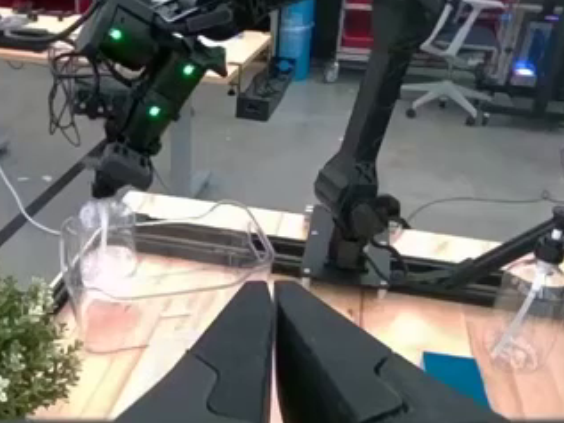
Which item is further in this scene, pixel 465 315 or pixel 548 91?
pixel 548 91

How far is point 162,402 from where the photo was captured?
0.06m

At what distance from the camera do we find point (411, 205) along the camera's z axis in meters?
2.87

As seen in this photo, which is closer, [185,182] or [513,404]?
[513,404]

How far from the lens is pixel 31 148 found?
10.243 feet

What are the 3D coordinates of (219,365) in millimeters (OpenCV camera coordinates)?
(-8, 19, 71)

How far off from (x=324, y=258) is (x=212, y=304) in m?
0.18

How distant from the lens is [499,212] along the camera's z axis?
288.3cm

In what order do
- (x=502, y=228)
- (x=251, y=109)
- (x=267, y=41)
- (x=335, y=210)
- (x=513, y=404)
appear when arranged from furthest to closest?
(x=502, y=228)
(x=267, y=41)
(x=251, y=109)
(x=335, y=210)
(x=513, y=404)

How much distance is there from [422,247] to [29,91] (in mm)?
3668

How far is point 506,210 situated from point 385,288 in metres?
2.29

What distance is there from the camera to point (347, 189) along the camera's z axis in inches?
30.40

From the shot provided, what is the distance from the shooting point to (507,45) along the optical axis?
3.81 meters

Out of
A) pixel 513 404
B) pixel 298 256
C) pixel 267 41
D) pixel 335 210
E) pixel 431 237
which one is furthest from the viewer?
pixel 267 41

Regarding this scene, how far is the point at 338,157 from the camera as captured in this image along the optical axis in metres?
0.79

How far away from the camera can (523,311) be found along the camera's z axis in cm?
70.8

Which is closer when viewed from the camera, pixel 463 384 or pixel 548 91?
pixel 463 384

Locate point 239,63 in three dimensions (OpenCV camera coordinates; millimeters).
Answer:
(-158, -537, 2077)

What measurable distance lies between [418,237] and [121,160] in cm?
55.1

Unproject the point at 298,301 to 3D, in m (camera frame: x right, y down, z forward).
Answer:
(0.002, 0.015, 0.096)

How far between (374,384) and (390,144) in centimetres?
353.0

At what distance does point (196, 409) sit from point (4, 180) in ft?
10.07

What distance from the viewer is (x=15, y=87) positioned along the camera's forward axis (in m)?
3.89
